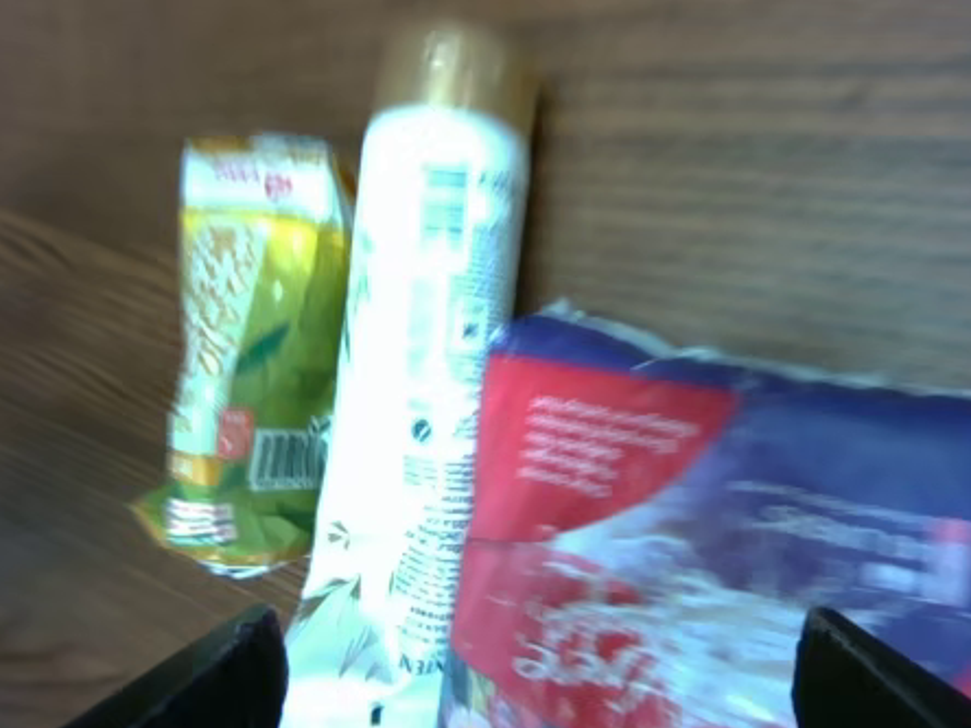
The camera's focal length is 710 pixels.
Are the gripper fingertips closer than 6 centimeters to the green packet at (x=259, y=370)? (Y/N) N
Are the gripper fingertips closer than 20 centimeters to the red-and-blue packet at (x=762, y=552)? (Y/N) Y
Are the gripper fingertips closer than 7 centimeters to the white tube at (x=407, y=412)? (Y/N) N
